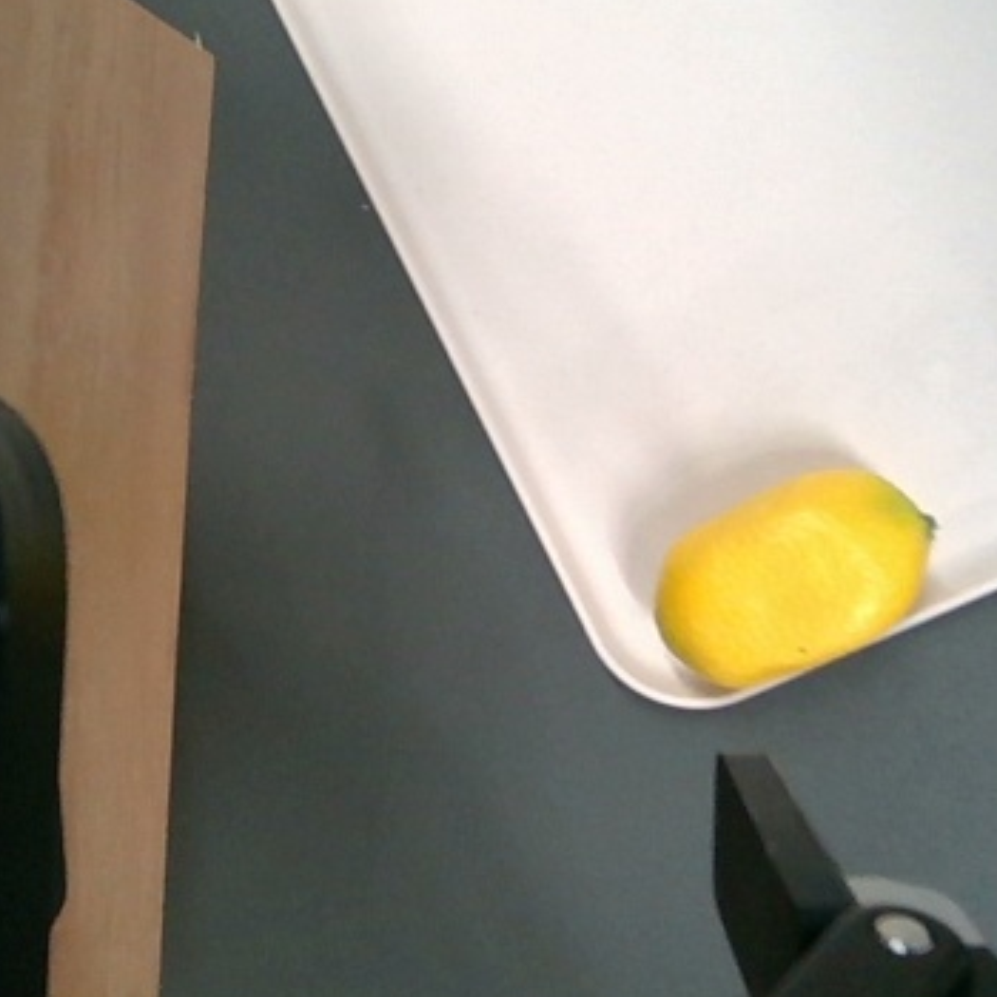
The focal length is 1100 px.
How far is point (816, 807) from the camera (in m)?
0.354
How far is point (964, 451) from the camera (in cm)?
33.6
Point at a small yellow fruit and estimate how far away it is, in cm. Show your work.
Position in the image: (793, 579)
Opposite edges: (665, 642), (922, 513)
Span in the image = sqrt((922 - 665)^2 + (642 - 513)^2) = 288 px
Physical span: about 8.2 cm
Distance from the camera = focal length * physical span / span in the image = 1100 * 8.2 / 288 = 31.3 cm
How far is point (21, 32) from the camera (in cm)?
17.7
